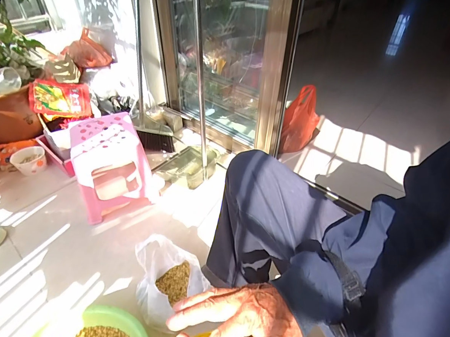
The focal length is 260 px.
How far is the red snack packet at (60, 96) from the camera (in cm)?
120.8
